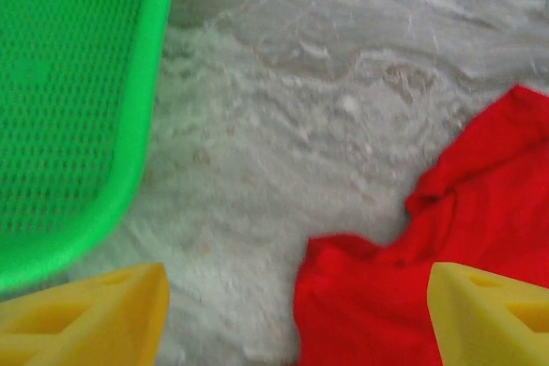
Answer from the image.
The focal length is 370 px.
Would moving the gripper ahead by 3 inches leave its fingertips short of the red cloth @ <499, 207>?
Yes
Imagine someone sliding the marble @ <313, 90> over to the red cloth @ <499, 207>. Right or left, in the image?
Right
To place the red cloth @ <499, 207> at the marble @ <313, 90>, would a person move it down or up in the picture?
Up
